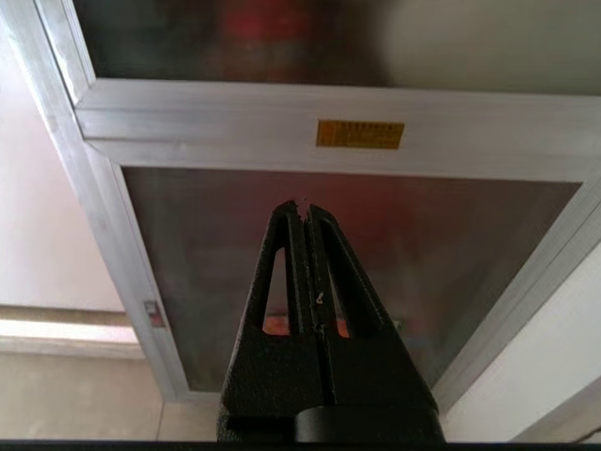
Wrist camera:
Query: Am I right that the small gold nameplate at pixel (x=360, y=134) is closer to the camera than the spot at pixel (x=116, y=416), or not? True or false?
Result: True.
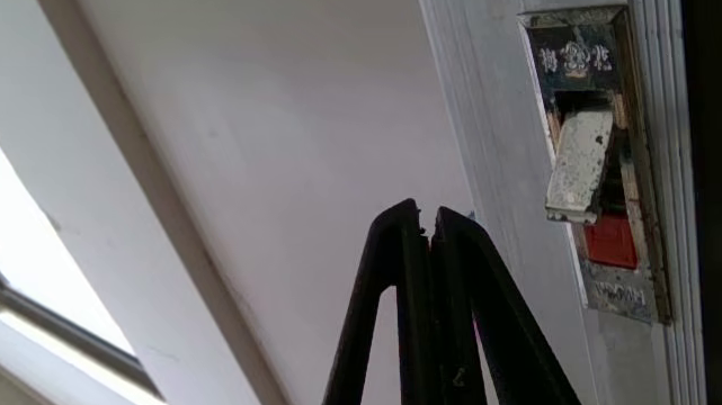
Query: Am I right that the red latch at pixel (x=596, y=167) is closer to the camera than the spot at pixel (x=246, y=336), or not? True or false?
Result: True.
